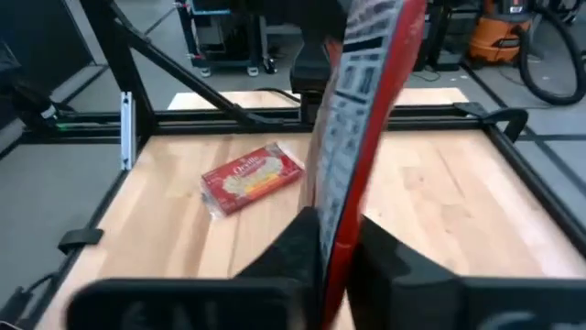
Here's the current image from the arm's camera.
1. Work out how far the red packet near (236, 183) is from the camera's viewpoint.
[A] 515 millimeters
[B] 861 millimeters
[A]
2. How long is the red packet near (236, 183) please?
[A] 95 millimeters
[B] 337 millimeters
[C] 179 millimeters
[C]
